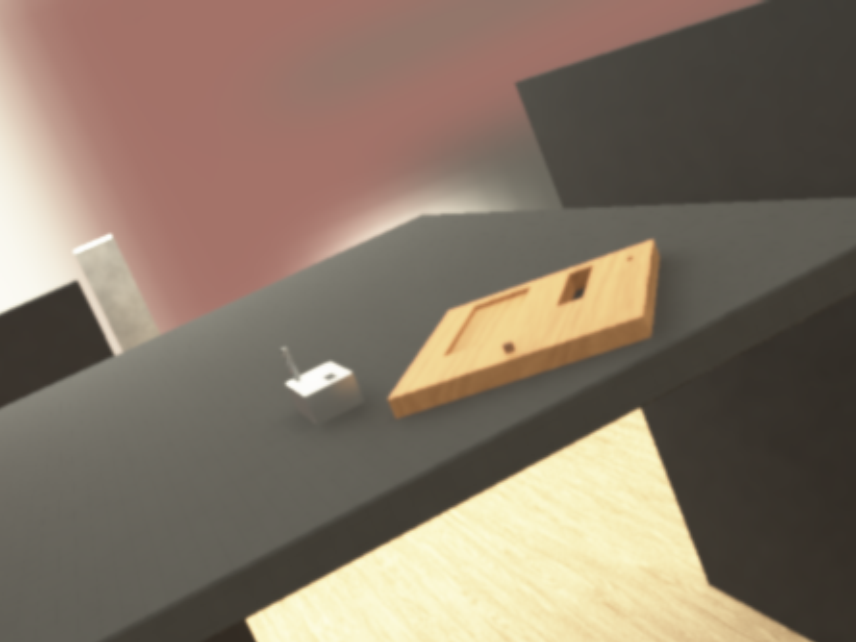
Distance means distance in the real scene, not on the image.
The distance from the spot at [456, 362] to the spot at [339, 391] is 4 in.
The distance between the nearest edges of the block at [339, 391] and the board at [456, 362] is 2 in.
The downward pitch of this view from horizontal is 11°.
